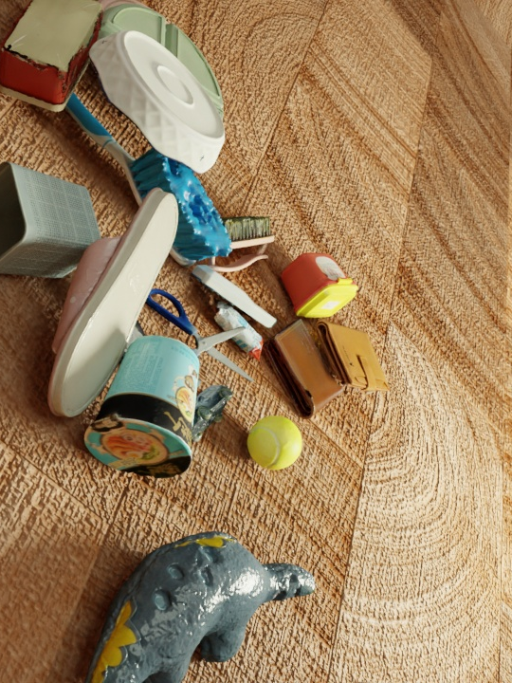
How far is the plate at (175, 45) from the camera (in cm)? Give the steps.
Opposite edges: (100, 22), (221, 95)
True span ~ 19.5 cm
Span in the image = sqrt((221 - 100)**2 + (95 - 22)**2) = 141 px
Focal length ~ 870 px
Distance = focal length * true span / span in the image = 870 * 19.5 / 141 = 120.3 cm
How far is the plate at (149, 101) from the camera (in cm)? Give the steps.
Opposite edges: (99, 39), (214, 163)
True span ~ 20.8 cm
Span in the image = sqrt((214 - 99)**2 + (163 - 39)**2) = 169 px
Distance = focal length * true span / span in the image = 870 * 20.8 / 169 = 107.1 cm
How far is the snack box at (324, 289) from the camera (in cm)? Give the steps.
Opposite edges: (293, 260), (337, 312)
True span ~ 9.8 cm
Span in the image = sqrt((337 - 293)**2 + (312 - 260)**2) = 68 px
Distance = focal length * true span / span in the image = 870 * 9.8 / 68 = 125.4 cm
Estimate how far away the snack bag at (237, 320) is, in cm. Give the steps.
Opposite edges: (216, 304), (261, 353)
True span ~ 8.6 cm
Span in the image = sqrt((261 - 216)**2 + (353 - 304)**2) = 67 px
Distance = focal length * true span / span in the image = 870 * 8.6 / 67 = 111.7 cm
